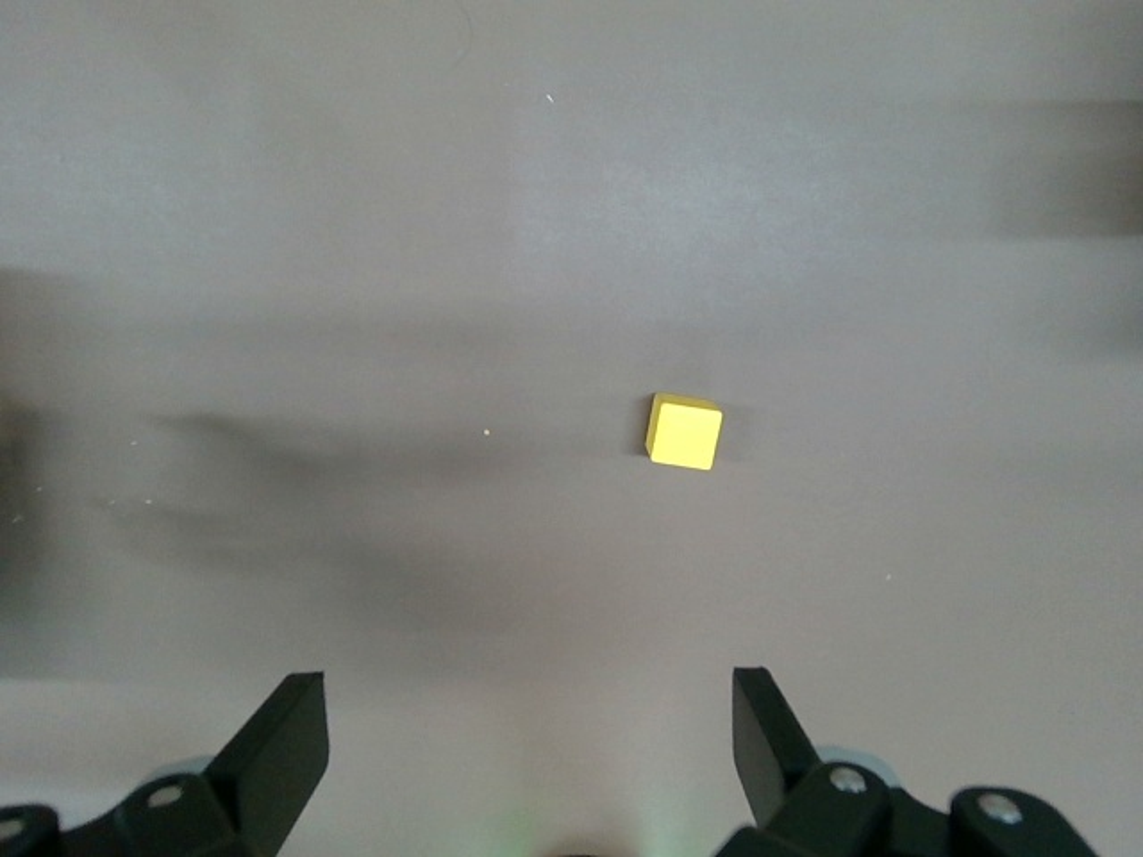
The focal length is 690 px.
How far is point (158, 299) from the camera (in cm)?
57.8
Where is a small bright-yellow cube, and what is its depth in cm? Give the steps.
Location: (684, 427)
Endpoints: (648, 425), (717, 438)
Span in pixels = sqrt((717 - 648)^2 + (438 - 425)^2) = 70 px
Physical span ≈ 5.6 cm
Distance = focal length * physical span / span in pixels = 690 * 5.6 / 70 = 55.2 cm
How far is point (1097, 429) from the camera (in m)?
0.596
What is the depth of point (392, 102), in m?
0.540
